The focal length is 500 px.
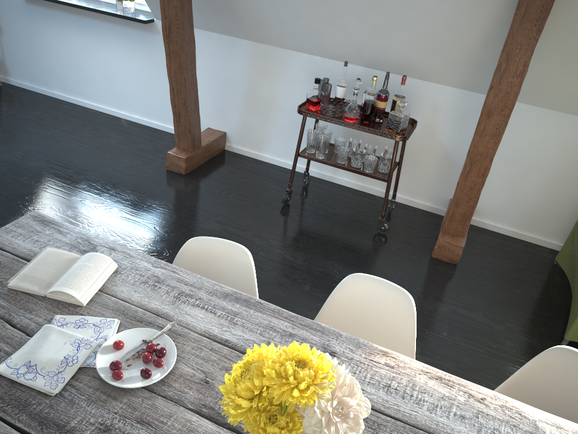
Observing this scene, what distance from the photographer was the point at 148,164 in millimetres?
3970

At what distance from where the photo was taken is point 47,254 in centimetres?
163

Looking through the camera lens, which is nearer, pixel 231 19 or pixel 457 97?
pixel 457 97

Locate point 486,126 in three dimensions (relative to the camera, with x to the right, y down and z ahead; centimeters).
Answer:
(111, -51, 280)

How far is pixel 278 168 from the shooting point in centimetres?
418

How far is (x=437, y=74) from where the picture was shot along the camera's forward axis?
333 cm

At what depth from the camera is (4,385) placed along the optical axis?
122 cm

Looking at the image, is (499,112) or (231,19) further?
(231,19)

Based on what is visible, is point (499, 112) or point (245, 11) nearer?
point (499, 112)

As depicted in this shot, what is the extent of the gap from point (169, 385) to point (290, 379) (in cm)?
52

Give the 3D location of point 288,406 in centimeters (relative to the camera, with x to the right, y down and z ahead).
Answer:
(0, 34, 90)

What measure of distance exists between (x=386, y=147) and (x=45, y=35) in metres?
3.36

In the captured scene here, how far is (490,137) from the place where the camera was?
9.28ft

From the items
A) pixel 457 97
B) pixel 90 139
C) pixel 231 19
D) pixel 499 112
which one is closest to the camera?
pixel 499 112

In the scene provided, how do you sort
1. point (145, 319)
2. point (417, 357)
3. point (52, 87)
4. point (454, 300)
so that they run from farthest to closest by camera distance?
point (52, 87) > point (454, 300) > point (417, 357) > point (145, 319)

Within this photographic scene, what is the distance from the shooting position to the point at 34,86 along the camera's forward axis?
4.98 meters

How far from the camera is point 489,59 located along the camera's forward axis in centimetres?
301

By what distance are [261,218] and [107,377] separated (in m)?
2.27

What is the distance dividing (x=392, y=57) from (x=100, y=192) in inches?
87.3

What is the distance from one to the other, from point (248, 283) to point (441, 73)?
7.34 ft

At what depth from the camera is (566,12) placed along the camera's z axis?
2.51m

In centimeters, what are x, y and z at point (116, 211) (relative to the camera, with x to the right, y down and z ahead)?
(-115, -4, 335)

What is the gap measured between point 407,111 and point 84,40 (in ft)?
9.61
